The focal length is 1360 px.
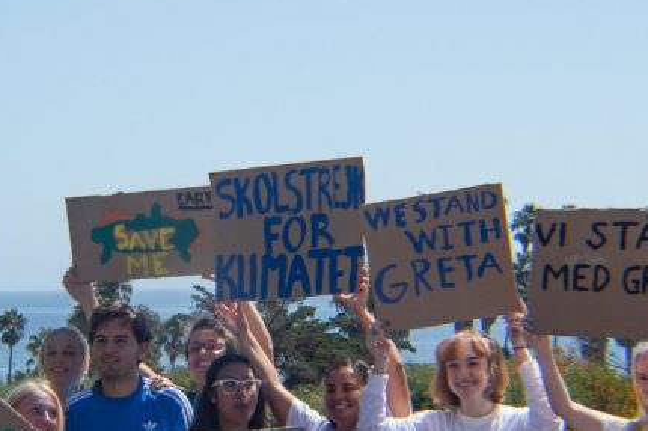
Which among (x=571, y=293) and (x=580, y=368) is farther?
(x=580, y=368)

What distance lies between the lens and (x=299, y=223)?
7.28m

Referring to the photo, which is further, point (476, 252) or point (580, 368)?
point (580, 368)

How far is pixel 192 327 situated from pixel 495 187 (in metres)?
1.70

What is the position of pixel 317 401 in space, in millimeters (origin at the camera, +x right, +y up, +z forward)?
(-129, -3524, 25667)

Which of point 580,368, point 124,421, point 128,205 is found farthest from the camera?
point 580,368

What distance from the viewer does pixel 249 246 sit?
7337 millimetres

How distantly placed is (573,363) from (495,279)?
661 inches

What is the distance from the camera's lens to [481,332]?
6623mm

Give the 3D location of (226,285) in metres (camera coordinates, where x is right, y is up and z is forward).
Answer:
(-0.53, -0.38, 7.36)

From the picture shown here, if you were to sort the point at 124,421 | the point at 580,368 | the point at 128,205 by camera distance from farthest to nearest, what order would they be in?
the point at 580,368 > the point at 128,205 > the point at 124,421

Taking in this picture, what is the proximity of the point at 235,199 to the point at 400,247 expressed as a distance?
0.95 meters

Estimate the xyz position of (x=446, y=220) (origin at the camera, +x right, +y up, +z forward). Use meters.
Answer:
(0.62, -0.03, 7.01)

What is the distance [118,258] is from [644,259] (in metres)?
2.91

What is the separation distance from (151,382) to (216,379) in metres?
0.53

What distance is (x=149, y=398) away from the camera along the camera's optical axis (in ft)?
21.8

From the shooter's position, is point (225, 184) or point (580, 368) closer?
point (225, 184)

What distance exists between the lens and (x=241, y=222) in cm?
734

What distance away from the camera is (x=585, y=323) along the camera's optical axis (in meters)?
6.65

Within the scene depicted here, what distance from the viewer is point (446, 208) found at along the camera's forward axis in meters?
7.02

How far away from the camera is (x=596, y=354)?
77.5 ft

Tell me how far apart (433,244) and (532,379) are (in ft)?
3.48

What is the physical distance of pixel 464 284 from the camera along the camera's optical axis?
6.94 metres
